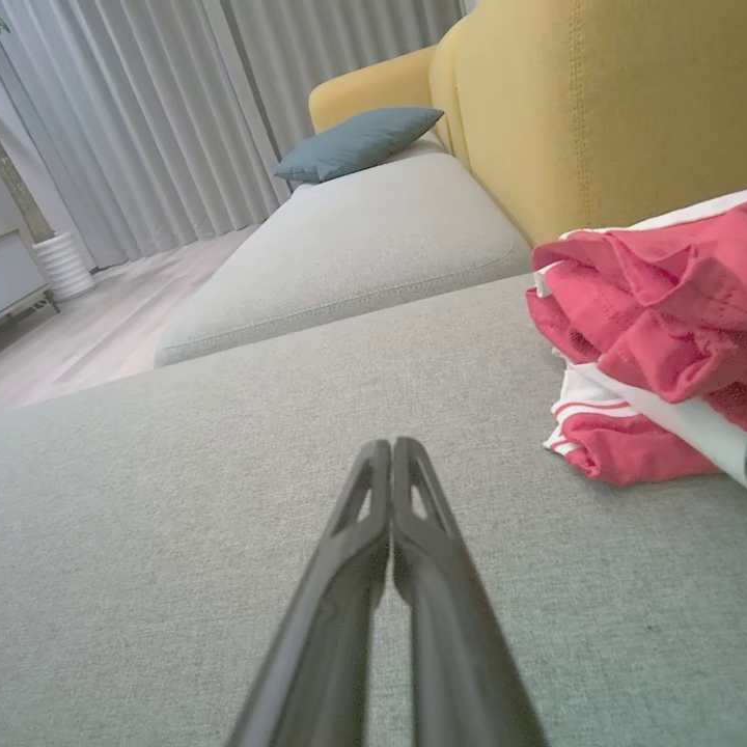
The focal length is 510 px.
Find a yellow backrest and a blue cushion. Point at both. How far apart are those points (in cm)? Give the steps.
Yellow backrest: pixel (632, 107), depth ≈ 48.3 cm
Blue cushion: pixel (347, 148), depth ≈ 160.3 cm
Difference across the image ≈ 65.2 cm
Depth difference = 160.3 - 48.3 = 112.0 cm
Straight-line distance = sqrt(difference across the image^2 + depth difference^2) = sqrt(65.2^2 + 112.0^2) = 129.6 cm
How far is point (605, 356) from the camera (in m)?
0.197
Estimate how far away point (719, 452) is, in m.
0.186
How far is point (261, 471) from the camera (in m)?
0.284
